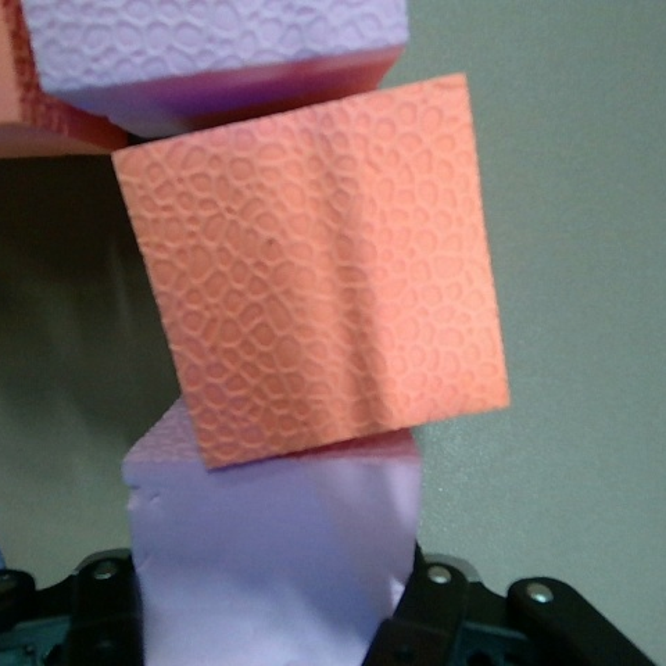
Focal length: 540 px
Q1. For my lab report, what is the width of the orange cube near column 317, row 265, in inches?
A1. 2.2 inches

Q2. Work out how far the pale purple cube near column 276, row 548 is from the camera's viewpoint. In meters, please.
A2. 0.108 meters

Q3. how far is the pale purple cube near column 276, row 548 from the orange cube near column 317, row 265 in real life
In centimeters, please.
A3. 5.8 centimeters

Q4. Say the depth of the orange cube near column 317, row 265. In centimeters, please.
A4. 9.1 centimeters

